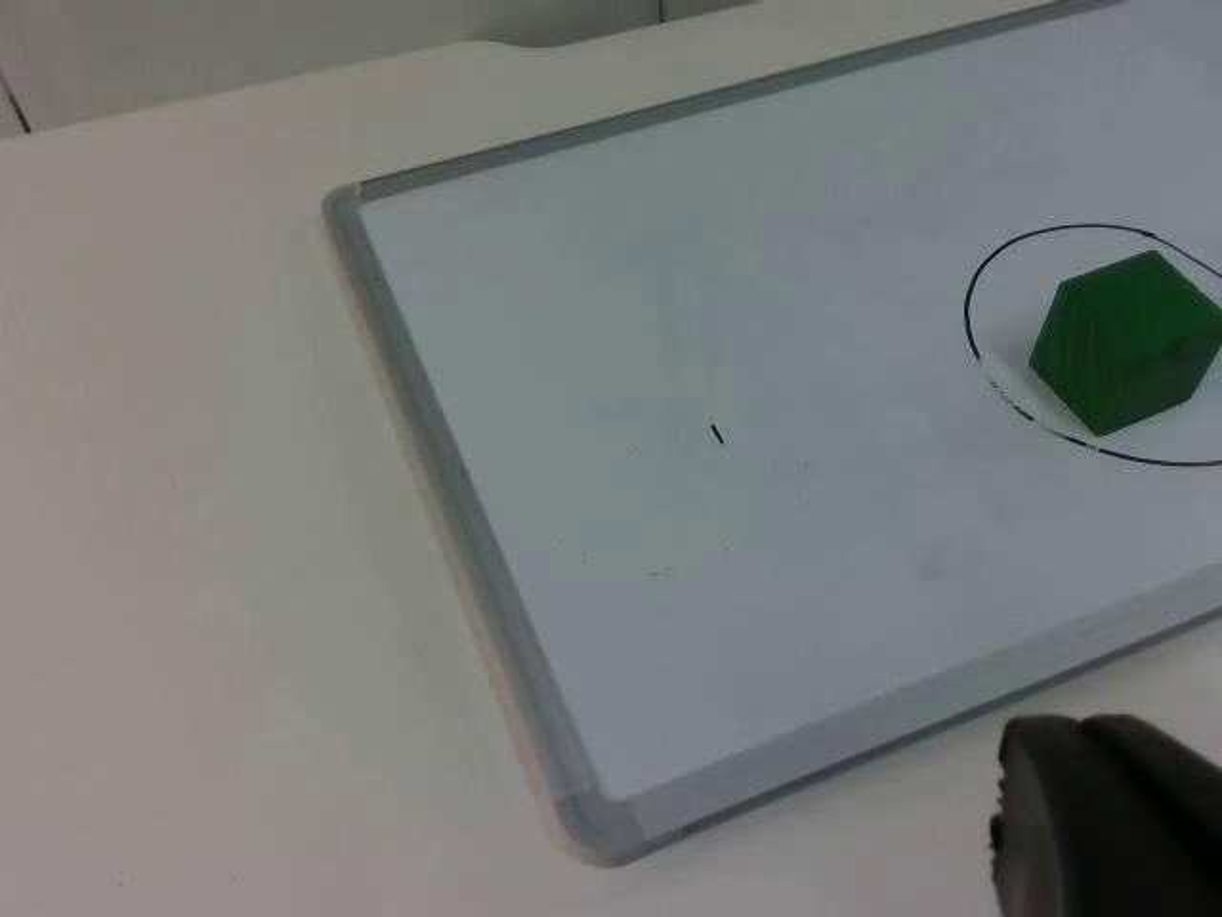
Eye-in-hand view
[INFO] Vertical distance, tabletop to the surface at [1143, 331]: 5.1 cm
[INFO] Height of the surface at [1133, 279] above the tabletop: 5.4 cm
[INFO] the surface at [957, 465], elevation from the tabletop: 0.0 cm
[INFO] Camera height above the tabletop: 37.9 cm
